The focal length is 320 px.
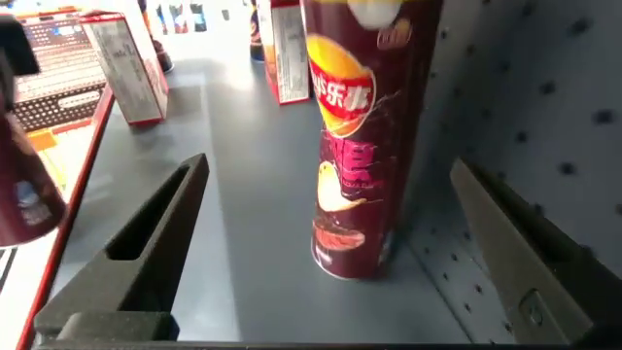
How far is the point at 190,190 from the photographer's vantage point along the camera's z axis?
0.342 feet

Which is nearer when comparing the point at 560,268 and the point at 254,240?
the point at 560,268

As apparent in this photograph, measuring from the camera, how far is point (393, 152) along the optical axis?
0.562ft

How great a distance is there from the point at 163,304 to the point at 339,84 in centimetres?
11.1

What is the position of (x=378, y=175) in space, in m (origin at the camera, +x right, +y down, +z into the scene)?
(0.039, 0.001, 0.180)

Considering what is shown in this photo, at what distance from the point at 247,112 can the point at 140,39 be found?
0.523 feet

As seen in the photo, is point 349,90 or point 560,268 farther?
point 349,90

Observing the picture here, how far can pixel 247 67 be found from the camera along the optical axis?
1.894 ft

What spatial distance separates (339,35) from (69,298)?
122 mm

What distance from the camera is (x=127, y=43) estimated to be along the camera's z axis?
363mm

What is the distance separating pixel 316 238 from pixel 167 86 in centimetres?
39.9

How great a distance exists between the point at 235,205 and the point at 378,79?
23.3 centimetres

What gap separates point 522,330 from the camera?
3.24 inches

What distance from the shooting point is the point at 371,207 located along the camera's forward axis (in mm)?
198

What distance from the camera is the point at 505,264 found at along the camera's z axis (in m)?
0.089

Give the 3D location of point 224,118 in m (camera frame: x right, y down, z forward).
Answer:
(-0.121, -0.080, 0.454)

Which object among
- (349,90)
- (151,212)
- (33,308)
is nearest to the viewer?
(151,212)

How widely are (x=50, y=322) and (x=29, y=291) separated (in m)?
0.255

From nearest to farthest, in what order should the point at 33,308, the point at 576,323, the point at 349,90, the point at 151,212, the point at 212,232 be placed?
the point at 576,323
the point at 151,212
the point at 349,90
the point at 33,308
the point at 212,232

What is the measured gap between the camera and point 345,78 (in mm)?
142

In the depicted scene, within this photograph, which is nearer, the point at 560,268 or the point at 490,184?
the point at 560,268

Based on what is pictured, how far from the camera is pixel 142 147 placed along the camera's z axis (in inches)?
15.79

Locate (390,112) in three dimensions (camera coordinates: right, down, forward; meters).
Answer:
(0.039, -0.030, 0.153)
